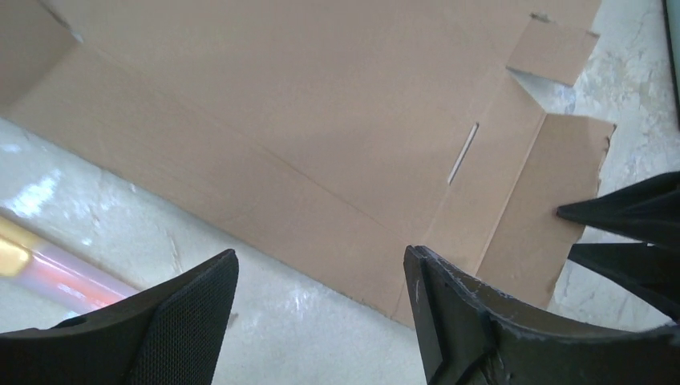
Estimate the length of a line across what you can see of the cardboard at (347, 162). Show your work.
Real size ≈ 36.0 cm
Edge pixels: (93, 162), (600, 162)
Size in pixels = 600 - 93 = 507 px
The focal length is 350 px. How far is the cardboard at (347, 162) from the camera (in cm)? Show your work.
Depth = focal length * real size / size in pixels = 350 * 36.0 / 507 = 24.9 cm
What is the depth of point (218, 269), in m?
0.12
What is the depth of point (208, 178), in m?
0.21
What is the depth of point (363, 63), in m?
0.26
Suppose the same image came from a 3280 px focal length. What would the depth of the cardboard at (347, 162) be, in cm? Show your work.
Depth = focal length * real size / size in pixels = 3280 * 36.0 / 507 = 232.9 cm
